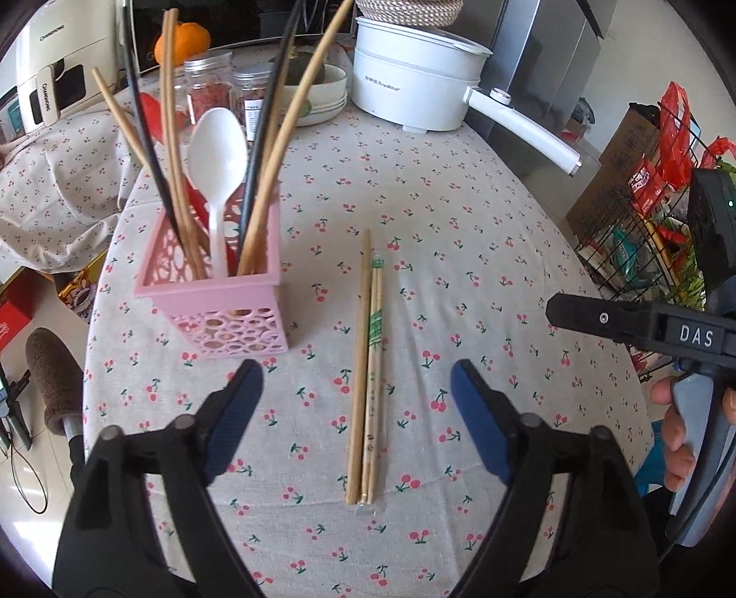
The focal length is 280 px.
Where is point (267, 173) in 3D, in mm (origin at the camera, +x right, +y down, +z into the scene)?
(-46, -61, 135)

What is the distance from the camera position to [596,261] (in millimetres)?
374

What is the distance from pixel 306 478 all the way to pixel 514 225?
362mm

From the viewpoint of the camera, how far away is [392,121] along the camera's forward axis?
0.40m

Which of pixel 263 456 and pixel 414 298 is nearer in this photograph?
pixel 263 456

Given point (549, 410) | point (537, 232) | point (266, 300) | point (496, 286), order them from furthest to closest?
point (537, 232) → point (496, 286) → point (549, 410) → point (266, 300)

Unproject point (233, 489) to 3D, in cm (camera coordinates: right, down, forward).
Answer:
(-8.2, 13.4, 14.2)

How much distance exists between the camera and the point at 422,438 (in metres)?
0.18

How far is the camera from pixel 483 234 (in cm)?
30.3

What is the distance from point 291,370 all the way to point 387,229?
0.17m

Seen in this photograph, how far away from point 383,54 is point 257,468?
19.78 inches

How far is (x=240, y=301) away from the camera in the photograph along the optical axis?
0.437 feet

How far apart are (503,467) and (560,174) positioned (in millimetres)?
1705

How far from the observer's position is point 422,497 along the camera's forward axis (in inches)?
6.05

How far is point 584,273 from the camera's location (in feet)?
0.96

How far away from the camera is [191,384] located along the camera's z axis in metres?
0.18

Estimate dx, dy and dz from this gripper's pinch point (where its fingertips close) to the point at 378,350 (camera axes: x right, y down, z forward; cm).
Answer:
(1.7, 1.1, 7.8)

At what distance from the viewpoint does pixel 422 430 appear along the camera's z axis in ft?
0.60

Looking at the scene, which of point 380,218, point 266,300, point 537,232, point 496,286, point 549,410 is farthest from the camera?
point 537,232

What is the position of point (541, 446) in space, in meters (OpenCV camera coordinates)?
(0.051, 0.043, 0.056)

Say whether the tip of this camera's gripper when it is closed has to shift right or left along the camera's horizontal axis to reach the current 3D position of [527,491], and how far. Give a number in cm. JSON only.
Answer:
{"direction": "right", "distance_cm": 3.9}

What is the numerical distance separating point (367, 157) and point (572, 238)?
97.2 cm

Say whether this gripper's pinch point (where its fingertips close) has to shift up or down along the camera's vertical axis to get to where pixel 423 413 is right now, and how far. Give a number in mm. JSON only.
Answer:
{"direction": "down", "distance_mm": 56}

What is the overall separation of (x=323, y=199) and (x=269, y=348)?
0.18 meters

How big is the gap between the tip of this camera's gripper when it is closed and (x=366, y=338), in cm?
8.5

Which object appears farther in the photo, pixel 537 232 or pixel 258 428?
pixel 537 232
